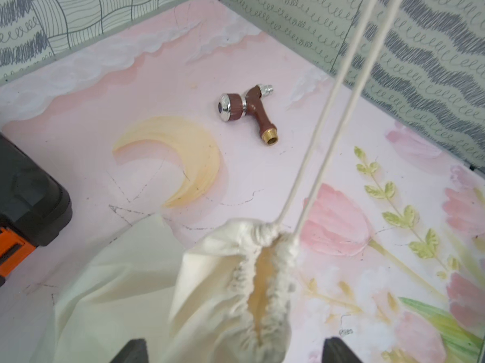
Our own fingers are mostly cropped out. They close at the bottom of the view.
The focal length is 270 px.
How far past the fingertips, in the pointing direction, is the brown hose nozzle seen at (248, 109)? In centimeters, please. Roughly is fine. 38 centimeters
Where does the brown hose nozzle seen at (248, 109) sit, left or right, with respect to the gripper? right
